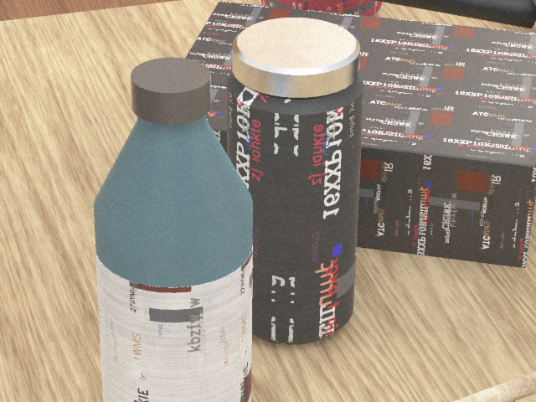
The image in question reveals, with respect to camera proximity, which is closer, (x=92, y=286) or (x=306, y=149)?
(x=306, y=149)

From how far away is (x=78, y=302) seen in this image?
80.0cm

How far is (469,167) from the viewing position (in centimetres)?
80.8

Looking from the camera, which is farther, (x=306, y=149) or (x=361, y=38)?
(x=361, y=38)

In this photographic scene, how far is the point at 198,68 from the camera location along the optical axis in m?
0.609

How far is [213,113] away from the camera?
84.3cm

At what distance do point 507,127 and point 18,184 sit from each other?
0.272 meters

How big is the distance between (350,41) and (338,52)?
1.3 centimetres

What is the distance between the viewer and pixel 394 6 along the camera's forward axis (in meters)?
1.113

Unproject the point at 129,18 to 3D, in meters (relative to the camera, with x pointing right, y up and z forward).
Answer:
(-0.094, 0.123, 1.090)

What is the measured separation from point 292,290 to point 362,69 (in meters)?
0.185

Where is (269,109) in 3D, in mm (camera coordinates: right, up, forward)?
(1, 40, 704)

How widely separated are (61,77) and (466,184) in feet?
1.023

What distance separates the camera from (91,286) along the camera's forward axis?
0.812 m

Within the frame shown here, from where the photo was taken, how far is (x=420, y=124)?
0.836 meters

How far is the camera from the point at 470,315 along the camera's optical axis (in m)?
0.795

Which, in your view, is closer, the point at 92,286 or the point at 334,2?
the point at 92,286
